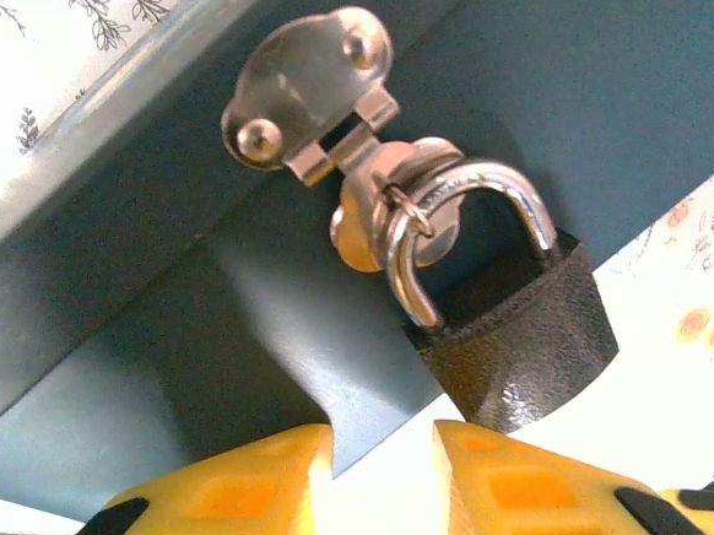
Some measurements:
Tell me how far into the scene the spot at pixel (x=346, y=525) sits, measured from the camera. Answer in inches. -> 12.8 in.
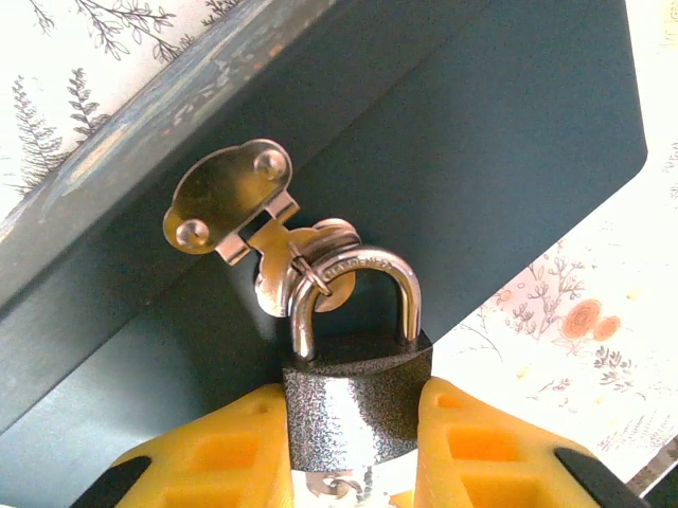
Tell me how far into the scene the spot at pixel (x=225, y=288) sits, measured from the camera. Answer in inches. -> 3.2 in.
